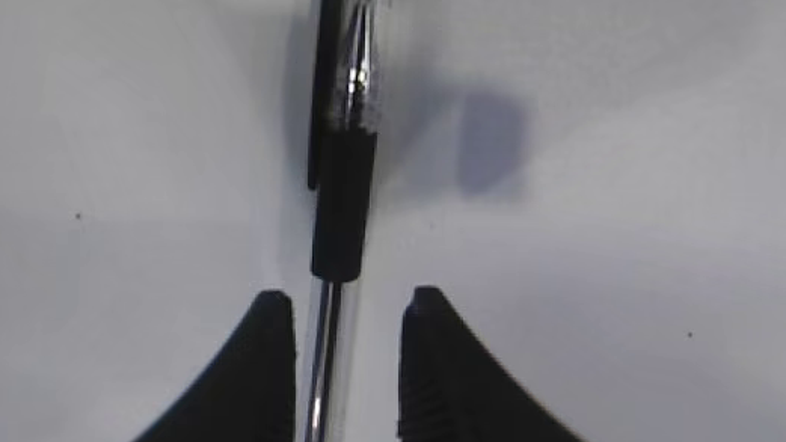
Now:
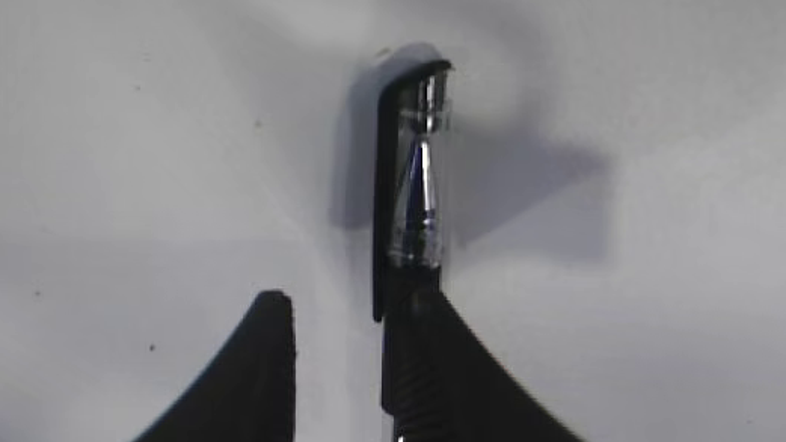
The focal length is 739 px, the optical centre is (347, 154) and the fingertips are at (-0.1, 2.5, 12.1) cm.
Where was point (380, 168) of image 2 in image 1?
[323, 33]
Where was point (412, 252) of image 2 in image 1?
[350, 115]
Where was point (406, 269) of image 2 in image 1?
[344, 132]
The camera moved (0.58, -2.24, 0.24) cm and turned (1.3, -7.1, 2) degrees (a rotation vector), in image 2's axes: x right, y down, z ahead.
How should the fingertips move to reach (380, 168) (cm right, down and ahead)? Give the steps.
In image 1: (323, 33)
Lens distortion: small
Corrected for the turn = (323, 33) rotated by (-1.3, 7.1, -2) degrees = (411, 49)
Shift in y = 49 - 168 = -119 px
Pixels from centre = 49 - 154 = -105 px
Depth = (focal length * move down - pixels from centre * move ahead) / shift = (739 * (-2.24) - (-105) * 0.24) / (-119) = (-1655.36 - (-25.2)) / (-119) = -1630.16 / (-119) = 13.7 cm
Right of the camera = (x - centre x) * depth / focal length = (380 - 347) * 13.7 / 739 = 0.6 cm
Down from the camera = (y - centre y) * depth / focal length = (168 - 154) * 13.7 / 739 = 0.3 cm
From the fingertips = (right, down, depth) - fingertips = (0.6, 0.3, 13.7) - (-0.1, 2.5, 12.1) = (0.7, -2.2, 1.6) cm
If I closed now, would that point be between the fingertips? no
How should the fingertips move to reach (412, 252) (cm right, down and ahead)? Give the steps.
In image 1: (350, 115)
Lens distortion: small
Corrected for the turn = (350, 115) rotated by (-1.3, 7.1, -2) degrees = (441, 130)
Shift in y = 130 - 252 = -122 px
Pixels from centre = 130 - 154 = -24 px
Depth = (focal length * move down - pixels from centre * move ahead) / shift = (739 * (-2.24) - (-24) * 0.24) / (-122) = (-1655.36 - (-5.76)) / (-122) = -1649.6 / (-122) = 13.5 cm
Right of the camera = (x - centre x) * depth / focal length = (412 - 347) * 13.5 / 739 = 1.2 cm
Down from the camera = (y - centre y) * depth / focal length = (252 - 154) * 13.5 / 739 = 1.8 cm
From the fingertips = (right, down, depth) - fingertips = (1.2, 1.8, 13.5) - (-0.1, 2.5, 12.1) = (1.3, -0.7, 1.4) cm
If I closed now, would that point be between the fingertips? no
